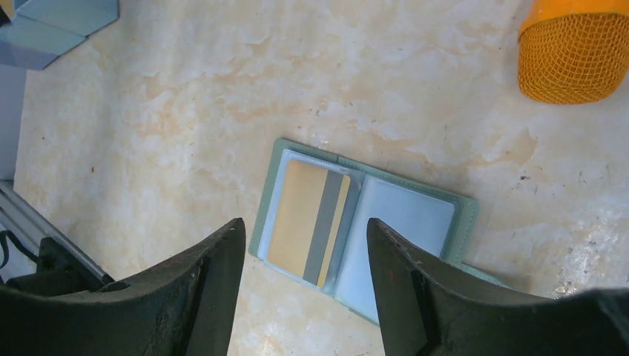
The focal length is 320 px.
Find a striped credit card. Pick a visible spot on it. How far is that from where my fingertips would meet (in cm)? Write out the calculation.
Where the fingertips would meet: pixel (306, 224), depth ≈ 14.9 cm
Striped credit card: pixel (315, 188), depth ≈ 23.8 cm
Ahead = object depth - fingertip depth = 23.8 - 14.9 = 8.9 cm
Right of the fingertips ≈ 0.5 cm
Down from the fingertips ≈ -1.4 cm
Distance = √(ahead² + right² + down²) = √(8.9² + 0.5² + (-1.4)²) = 9.0 cm
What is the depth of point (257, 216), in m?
0.28
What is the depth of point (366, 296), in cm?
22.4
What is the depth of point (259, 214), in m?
0.28
